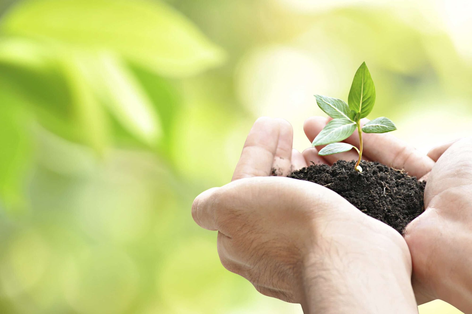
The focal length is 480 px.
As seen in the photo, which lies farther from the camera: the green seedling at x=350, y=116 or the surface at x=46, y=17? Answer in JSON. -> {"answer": "surface at x=46, y=17"}
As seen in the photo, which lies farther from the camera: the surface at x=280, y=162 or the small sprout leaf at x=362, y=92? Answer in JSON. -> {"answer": "surface at x=280, y=162"}
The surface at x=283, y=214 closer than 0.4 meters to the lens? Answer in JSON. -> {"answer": true}
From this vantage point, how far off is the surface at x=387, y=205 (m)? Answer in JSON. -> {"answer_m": 0.312}
